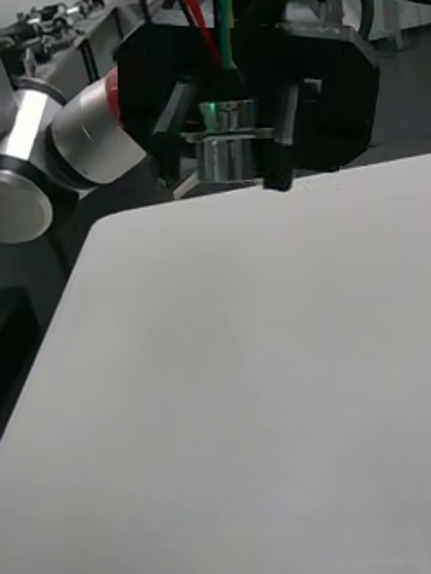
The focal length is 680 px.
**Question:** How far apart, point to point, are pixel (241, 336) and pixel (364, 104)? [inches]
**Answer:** I get 22.9 inches.

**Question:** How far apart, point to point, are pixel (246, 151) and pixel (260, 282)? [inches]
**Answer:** I get 27.5 inches.

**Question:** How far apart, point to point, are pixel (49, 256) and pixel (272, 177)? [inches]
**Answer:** I get 108.2 inches.

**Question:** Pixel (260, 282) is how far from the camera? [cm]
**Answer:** Estimated at 95.4 centimeters.

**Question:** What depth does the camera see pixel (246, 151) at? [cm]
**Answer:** About 25.8 centimeters from the camera.

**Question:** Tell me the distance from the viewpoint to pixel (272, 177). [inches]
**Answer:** The depth is 10.3 inches.

